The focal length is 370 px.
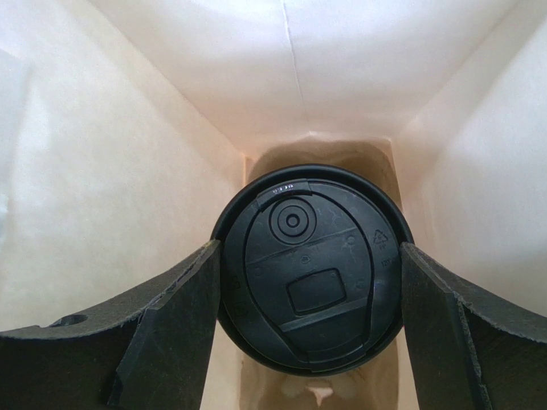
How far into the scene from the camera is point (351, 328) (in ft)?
0.457

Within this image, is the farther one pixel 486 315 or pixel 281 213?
pixel 281 213

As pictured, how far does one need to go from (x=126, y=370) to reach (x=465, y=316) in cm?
7.3

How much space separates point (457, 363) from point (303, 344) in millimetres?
68

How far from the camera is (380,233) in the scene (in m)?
0.134

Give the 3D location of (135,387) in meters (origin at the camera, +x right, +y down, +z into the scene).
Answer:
(-0.028, 0.037, 0.078)

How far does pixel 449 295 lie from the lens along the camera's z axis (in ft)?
0.294

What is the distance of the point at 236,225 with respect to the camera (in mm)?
140

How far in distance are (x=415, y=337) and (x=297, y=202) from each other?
0.206ft

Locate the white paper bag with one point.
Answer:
(493, 171)

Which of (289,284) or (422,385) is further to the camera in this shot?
(289,284)

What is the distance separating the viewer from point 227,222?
0.472ft

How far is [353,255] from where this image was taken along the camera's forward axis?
0.136m

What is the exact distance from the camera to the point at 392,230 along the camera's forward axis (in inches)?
5.27

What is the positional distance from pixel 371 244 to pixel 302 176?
3.7 centimetres

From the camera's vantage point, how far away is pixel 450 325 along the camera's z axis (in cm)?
8.8

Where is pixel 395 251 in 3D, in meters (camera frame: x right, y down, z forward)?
(0.045, 0.018, 0.134)

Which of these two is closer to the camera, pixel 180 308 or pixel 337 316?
pixel 180 308
